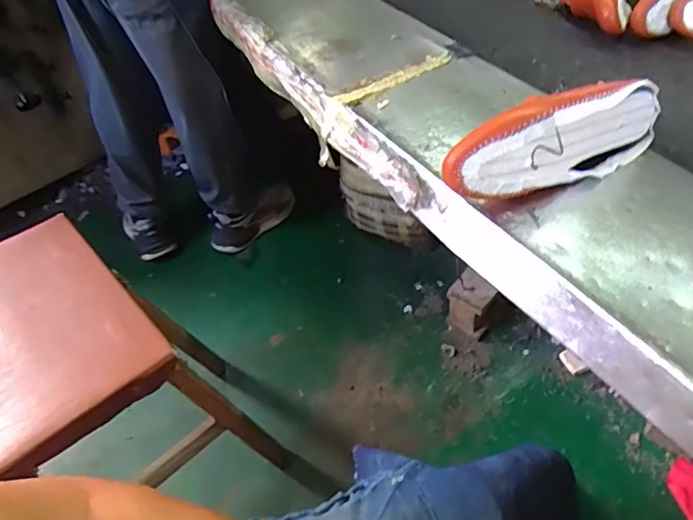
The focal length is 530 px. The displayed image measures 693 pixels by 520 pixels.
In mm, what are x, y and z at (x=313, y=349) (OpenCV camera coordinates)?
(-73, 208, 1281)

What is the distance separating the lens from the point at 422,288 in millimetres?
1362

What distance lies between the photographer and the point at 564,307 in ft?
1.483

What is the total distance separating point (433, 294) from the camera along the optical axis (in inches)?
52.57

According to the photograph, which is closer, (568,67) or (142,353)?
(142,353)

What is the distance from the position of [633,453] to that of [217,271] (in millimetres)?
1083

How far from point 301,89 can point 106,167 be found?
4.178ft

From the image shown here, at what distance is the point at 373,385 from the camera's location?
47.14 inches

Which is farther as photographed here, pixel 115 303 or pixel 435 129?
pixel 115 303

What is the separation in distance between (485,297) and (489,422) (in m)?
0.265

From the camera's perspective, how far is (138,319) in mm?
749

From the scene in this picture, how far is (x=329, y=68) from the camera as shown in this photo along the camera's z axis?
2.613 feet

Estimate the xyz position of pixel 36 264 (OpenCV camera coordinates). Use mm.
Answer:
(-449, 3, 833)

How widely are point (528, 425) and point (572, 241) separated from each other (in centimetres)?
71.6

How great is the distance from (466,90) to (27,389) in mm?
647

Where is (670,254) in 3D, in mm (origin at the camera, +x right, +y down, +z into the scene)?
(299, -4, 461)

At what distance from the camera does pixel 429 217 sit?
57.4cm

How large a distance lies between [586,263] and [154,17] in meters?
0.956

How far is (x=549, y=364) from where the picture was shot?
1.171 metres

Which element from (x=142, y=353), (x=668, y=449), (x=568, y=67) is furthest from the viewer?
(x=668, y=449)

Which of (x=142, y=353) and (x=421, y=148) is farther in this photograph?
(x=142, y=353)

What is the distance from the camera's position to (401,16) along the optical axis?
3.314ft

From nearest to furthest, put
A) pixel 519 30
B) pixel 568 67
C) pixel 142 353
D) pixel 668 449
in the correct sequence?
pixel 142 353, pixel 568 67, pixel 519 30, pixel 668 449
